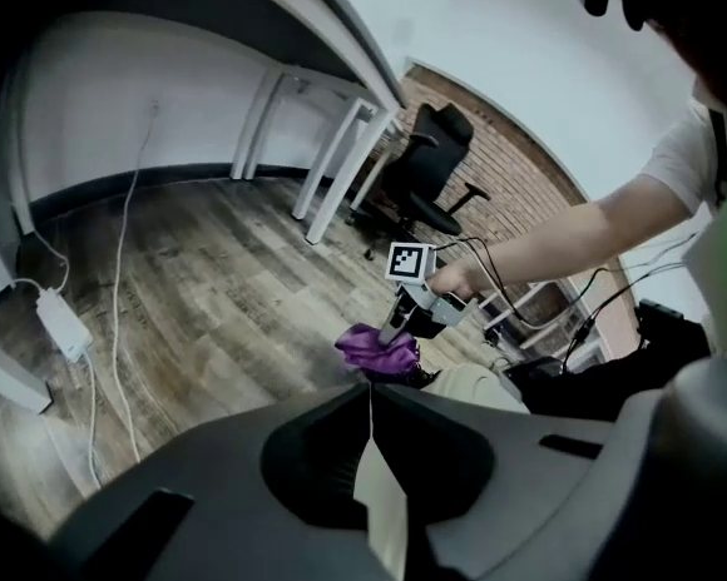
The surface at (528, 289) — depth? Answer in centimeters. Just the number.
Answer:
148.0
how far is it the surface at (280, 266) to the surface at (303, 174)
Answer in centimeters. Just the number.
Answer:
118.6
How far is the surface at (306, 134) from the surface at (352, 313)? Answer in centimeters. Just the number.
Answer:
134.0
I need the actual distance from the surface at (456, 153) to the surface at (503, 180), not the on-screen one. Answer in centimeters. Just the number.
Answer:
48.0
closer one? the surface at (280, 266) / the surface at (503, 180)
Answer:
surface at (280, 266)
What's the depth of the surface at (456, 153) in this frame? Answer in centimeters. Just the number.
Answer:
113.8
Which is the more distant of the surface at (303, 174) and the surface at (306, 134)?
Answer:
surface at (303, 174)
